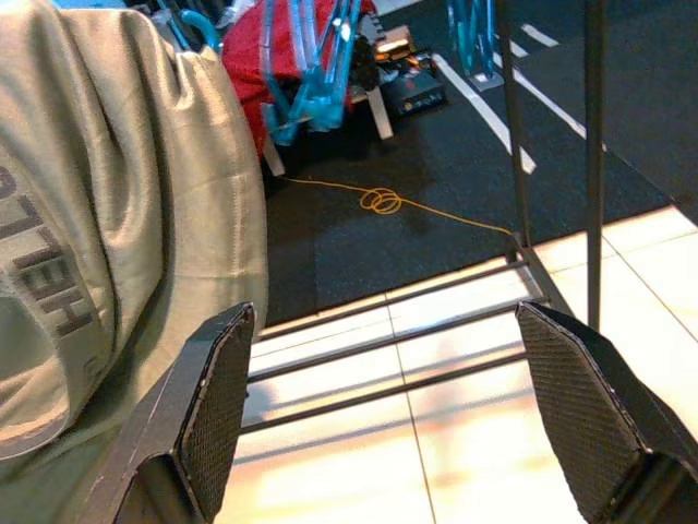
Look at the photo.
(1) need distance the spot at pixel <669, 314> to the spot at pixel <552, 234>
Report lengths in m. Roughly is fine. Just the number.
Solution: 0.31
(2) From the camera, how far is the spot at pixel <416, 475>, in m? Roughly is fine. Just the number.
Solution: 0.82
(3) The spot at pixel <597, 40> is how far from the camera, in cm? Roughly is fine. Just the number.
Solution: 42
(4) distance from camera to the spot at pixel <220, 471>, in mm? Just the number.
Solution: 80
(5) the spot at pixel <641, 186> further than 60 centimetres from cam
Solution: yes
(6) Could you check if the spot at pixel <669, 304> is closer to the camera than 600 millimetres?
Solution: no
